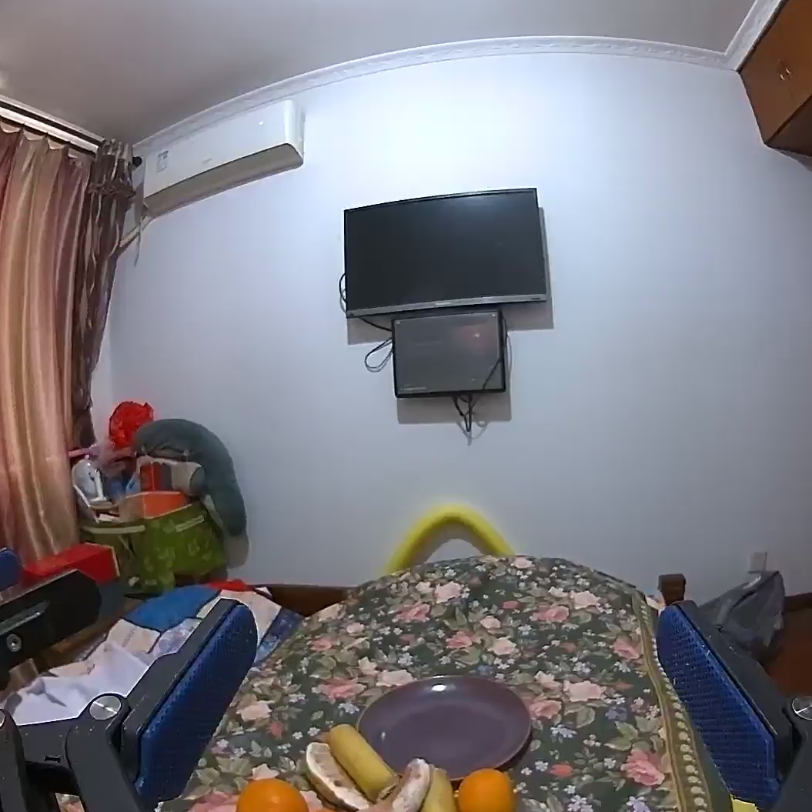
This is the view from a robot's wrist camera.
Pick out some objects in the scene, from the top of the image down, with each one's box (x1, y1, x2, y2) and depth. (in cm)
white air conditioner: [143, 100, 303, 216], 151.1 cm
black television: [344, 189, 547, 318], 155.2 cm
small black monitor: [393, 309, 507, 398], 160.2 cm
yellow chair: [385, 504, 513, 574], 174.1 cm
gray plastic bag: [700, 571, 786, 663], 133.8 cm
purple plate: [358, 676, 531, 780], 49.3 cm

